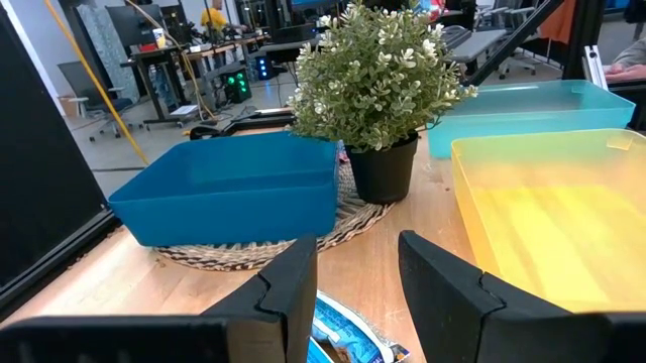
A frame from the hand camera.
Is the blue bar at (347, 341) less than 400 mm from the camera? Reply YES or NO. YES
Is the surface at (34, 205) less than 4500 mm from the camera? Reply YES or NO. YES
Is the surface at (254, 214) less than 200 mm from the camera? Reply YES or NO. NO
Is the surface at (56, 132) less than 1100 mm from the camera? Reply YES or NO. NO
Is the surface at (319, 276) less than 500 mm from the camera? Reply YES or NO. YES
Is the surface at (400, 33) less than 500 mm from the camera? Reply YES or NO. YES
